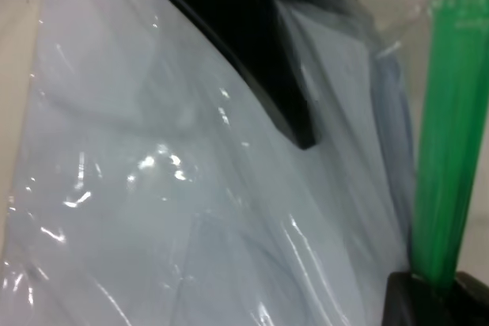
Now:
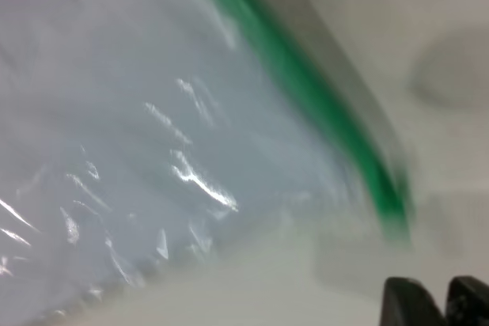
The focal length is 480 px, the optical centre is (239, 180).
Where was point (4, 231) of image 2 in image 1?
out of view
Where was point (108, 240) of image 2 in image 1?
out of view
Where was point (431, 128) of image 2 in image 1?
out of view
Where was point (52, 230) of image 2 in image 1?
out of view
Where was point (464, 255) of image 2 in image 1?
out of view
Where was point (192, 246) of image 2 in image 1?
out of view
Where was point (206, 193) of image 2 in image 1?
out of view
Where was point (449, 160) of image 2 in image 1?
out of view
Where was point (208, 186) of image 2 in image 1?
out of view
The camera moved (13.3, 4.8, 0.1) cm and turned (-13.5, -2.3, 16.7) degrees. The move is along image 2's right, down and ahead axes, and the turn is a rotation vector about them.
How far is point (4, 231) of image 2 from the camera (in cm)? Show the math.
In image 1: out of view, so can't triangulate
Depth by eye ~ 25.0 cm
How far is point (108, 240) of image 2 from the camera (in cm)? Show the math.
In image 1: out of view, so can't triangulate
Depth by eye ~ 23.2 cm
